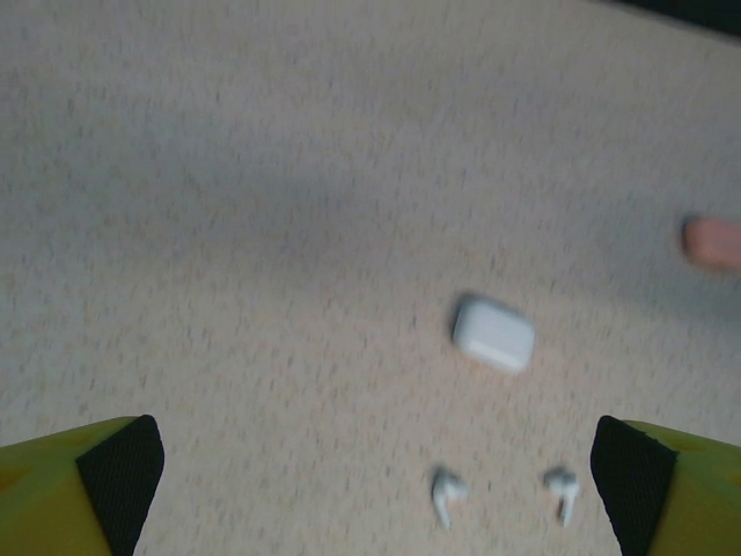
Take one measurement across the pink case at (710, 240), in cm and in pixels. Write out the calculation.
Physical size: about 4.7 cm
Edges: (710, 217), (710, 268)
Apparent size = 268 - 217 = 51 px
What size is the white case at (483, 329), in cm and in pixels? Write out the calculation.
Physical size: about 6.1 cm
Edges: (454, 319), (532, 347)
Apparent size = sqrt((532 - 454)^2 + (347 - 319)^2) = 83 px
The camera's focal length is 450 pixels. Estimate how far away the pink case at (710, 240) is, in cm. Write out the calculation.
Distance from the camera = focal length * physical size / apparent size = 450 * 4.7 / 51 = 41.5 cm
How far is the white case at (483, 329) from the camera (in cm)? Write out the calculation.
Distance from the camera = focal length * physical size / apparent size = 450 * 6.1 / 83 = 33.1 cm
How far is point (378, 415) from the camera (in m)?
0.307
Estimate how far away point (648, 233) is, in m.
0.415
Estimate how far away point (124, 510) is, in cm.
8.4
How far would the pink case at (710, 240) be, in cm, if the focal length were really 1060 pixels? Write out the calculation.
Distance from the camera = focal length * physical size / apparent size = 1060 * 4.7 / 51 = 97.7 cm
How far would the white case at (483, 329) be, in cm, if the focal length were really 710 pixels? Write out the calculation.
Distance from the camera = focal length * physical size / apparent size = 710 * 6.1 / 83 = 52.2 cm
